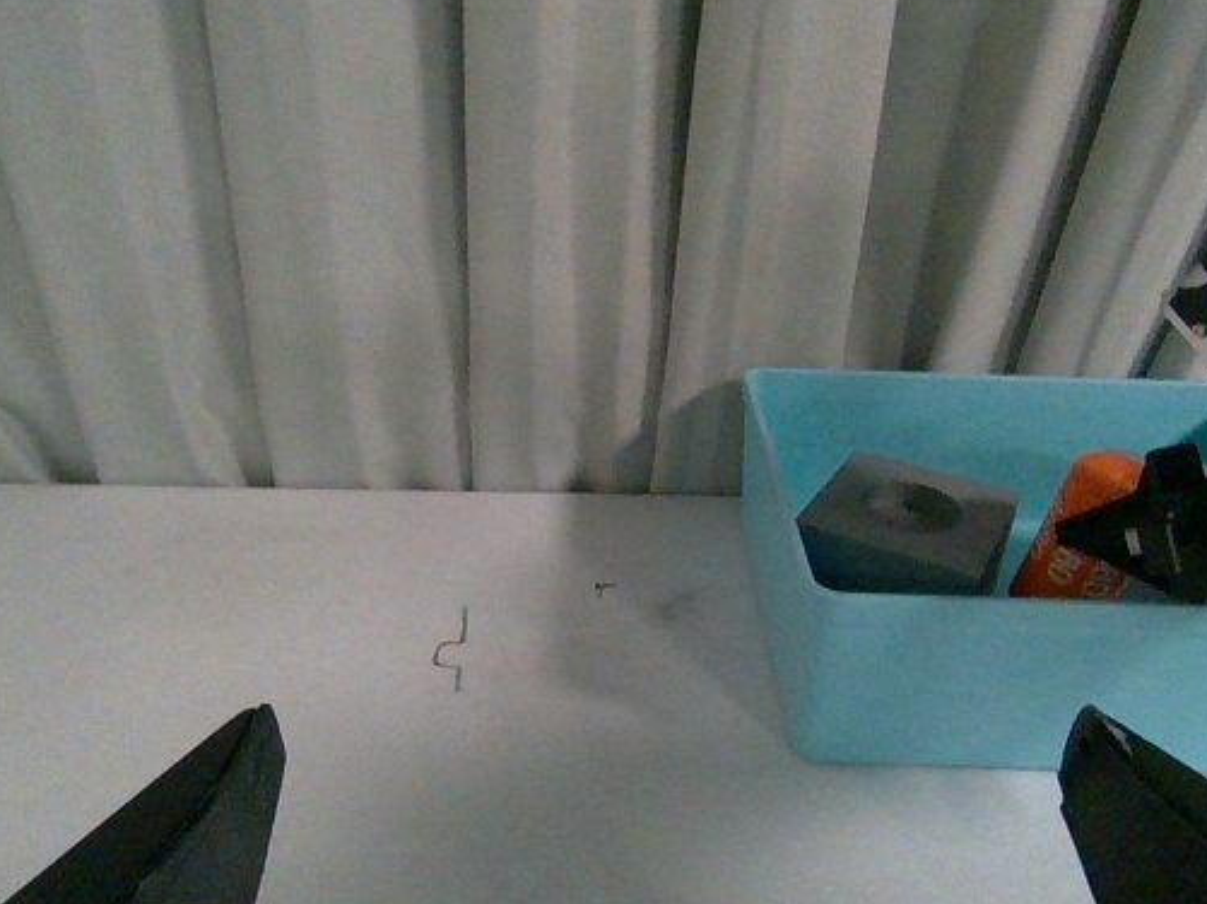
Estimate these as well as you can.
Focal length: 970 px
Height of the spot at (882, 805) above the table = 0 millimeters
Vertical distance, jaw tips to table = 264 millimeters
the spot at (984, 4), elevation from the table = 300 millimeters
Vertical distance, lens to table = 336 millimeters
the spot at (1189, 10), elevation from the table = 300 millimeters
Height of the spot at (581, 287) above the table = 148 millimeters
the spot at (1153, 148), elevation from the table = 232 millimeters
